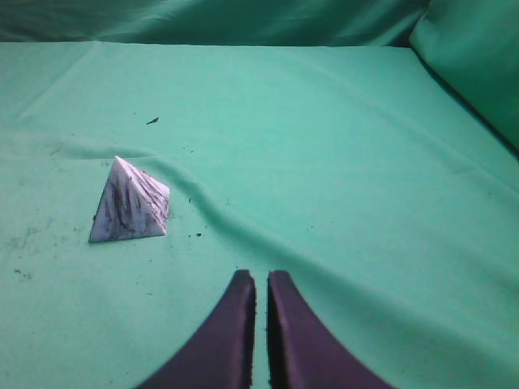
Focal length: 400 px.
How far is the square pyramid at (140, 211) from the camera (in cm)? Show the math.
True span ≈ 5.5 cm
Edge pixels: (100, 198), (167, 220)
Span in pixels = sqrt((167 - 100)^2 + (220 - 198)^2) = 71 px
Distance = focal length * true span / span in pixels = 400 * 5.5 / 71 = 31.0 cm
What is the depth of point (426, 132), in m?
0.448
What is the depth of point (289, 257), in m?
0.303
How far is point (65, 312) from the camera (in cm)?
26.6
